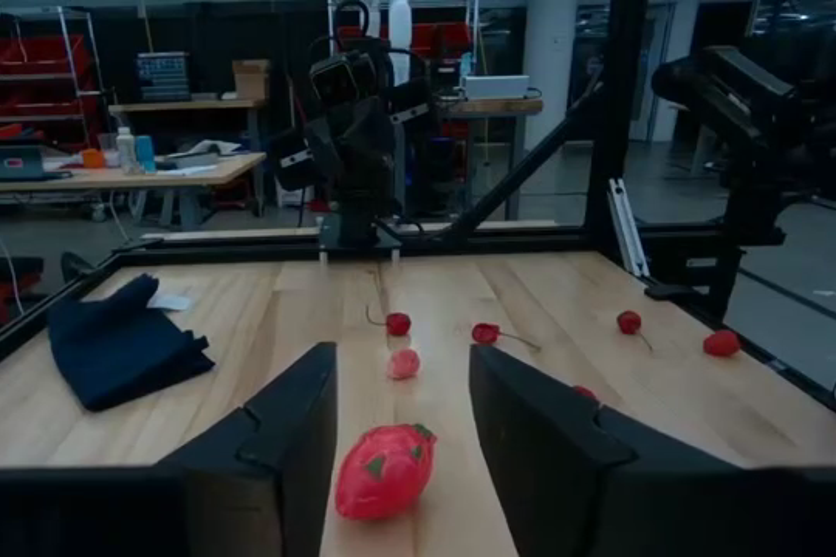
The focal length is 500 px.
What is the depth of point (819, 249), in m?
3.064
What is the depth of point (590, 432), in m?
0.067
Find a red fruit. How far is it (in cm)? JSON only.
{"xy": [384, 471], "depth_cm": 28.4}
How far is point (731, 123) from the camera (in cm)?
72.5
